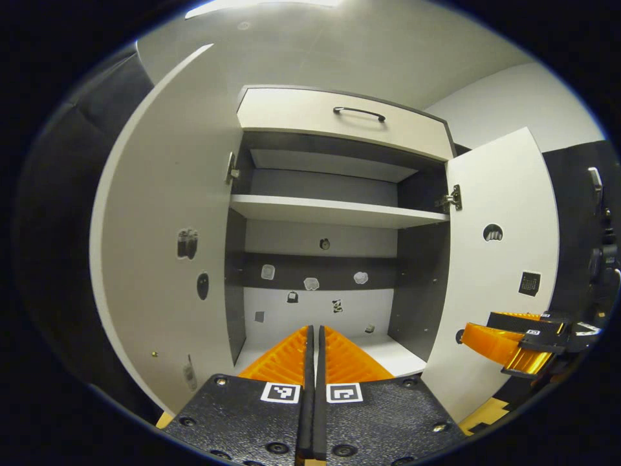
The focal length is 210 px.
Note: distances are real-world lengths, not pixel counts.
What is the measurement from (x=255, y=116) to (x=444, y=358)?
719mm

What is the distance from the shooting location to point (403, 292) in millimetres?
565

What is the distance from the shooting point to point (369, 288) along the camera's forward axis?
629 mm

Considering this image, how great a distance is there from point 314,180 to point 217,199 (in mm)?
398

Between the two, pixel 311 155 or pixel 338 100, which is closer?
pixel 338 100

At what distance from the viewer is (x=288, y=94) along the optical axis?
0.357 m

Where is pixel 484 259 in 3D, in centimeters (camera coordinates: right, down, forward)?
(31.7, 5.5, 27.8)

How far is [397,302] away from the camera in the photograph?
1.942 feet

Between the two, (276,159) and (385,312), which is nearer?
(276,159)

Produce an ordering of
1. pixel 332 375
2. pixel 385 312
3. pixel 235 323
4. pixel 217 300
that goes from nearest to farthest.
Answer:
pixel 332 375 → pixel 217 300 → pixel 235 323 → pixel 385 312

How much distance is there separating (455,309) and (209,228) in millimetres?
487

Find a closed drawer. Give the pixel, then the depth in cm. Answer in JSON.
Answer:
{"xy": [346, 120], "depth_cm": 36.6}

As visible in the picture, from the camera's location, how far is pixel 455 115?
1.008 m

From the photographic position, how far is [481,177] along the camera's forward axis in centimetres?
28.6

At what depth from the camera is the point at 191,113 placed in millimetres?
144

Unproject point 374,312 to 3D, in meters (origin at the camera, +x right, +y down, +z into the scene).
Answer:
(0.213, 0.307, 0.628)

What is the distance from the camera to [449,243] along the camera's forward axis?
387 millimetres

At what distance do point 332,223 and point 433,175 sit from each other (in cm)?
32.3

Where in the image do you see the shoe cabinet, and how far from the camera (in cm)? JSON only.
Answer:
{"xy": [333, 210], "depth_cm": 37.5}
